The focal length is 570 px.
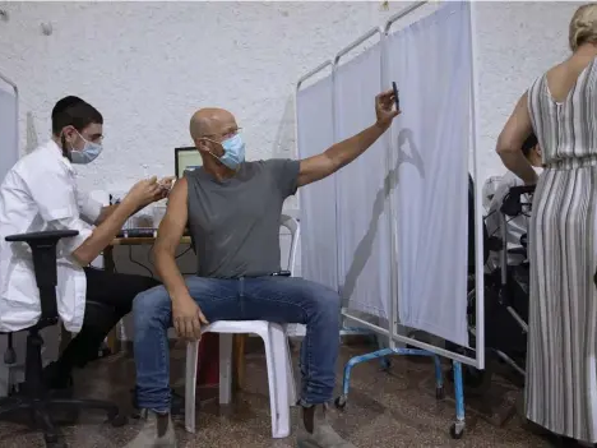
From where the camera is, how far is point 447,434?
1.87m

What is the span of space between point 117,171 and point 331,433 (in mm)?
2057

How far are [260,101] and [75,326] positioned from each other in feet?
6.16

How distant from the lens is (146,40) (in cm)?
319

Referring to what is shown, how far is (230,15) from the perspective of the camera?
128 inches

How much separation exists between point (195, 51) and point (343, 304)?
1.69 metres

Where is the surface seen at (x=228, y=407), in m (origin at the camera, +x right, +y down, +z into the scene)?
(-0.26, 0.69, 2.14)

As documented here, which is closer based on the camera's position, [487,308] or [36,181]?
[36,181]

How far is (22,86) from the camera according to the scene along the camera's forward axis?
3.10m

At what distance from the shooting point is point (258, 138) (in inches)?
128

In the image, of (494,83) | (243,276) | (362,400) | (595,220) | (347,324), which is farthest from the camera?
(494,83)

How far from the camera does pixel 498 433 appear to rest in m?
1.88

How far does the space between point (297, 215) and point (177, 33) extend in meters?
1.23

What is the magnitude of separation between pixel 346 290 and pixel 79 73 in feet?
6.35

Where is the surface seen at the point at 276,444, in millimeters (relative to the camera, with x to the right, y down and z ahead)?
(-71, 687, 1785)

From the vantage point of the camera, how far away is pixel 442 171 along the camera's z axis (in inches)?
70.9

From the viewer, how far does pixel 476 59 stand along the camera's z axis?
1.62 m

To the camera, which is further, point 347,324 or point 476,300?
point 347,324

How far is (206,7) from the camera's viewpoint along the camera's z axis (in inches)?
127

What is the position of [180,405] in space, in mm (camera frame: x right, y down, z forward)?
(-425, 653, 2042)

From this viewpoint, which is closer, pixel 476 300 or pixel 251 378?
pixel 476 300

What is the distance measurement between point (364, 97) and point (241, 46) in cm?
130

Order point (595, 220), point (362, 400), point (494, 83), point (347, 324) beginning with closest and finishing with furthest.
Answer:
point (595, 220) < point (362, 400) < point (347, 324) < point (494, 83)
